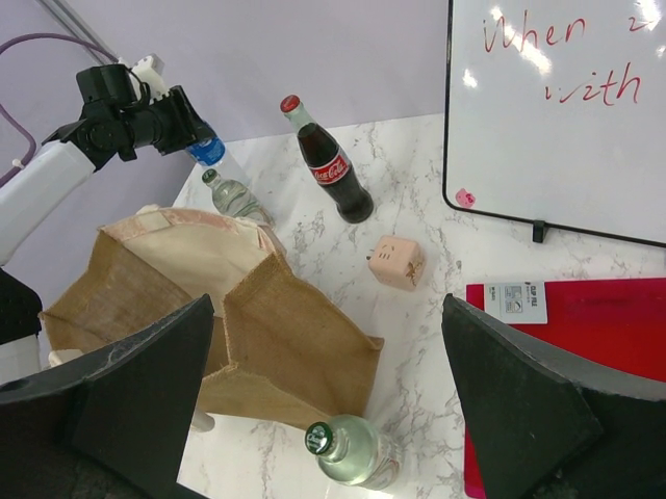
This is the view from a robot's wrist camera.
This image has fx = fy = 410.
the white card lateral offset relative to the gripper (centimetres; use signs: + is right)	+22.7
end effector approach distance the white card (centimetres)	19.4
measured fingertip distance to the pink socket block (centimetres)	41.1
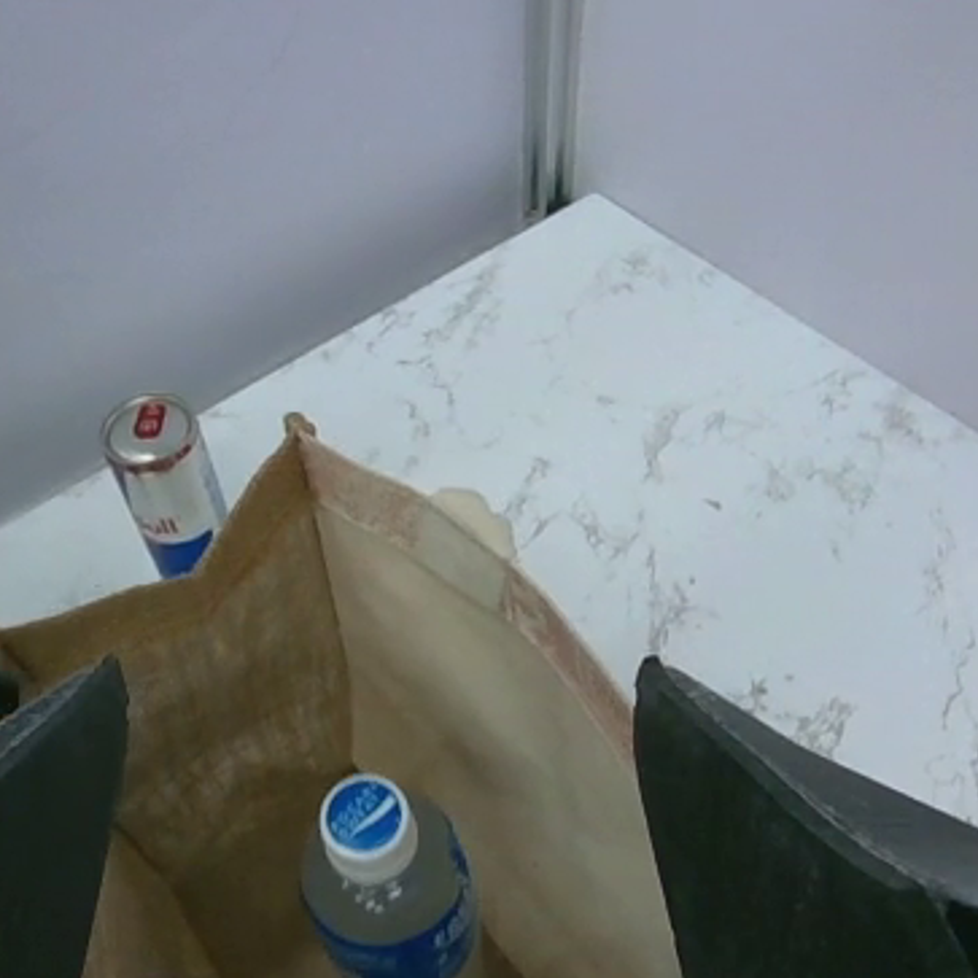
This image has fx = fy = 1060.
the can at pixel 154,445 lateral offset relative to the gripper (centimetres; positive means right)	-11.9
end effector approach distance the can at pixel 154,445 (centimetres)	31.7
